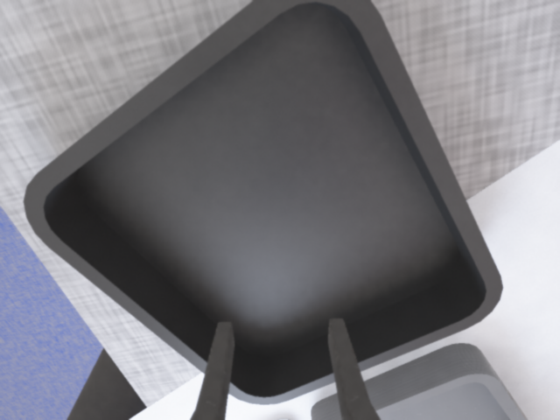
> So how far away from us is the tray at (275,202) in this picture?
around 15.6 cm
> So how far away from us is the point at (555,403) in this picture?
around 23.7 cm
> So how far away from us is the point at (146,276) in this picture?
around 16.6 cm
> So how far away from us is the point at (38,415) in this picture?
around 151.2 cm
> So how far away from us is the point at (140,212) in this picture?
around 15.8 cm
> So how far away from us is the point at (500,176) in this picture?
around 15.4 cm
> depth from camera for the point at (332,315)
around 19.1 cm
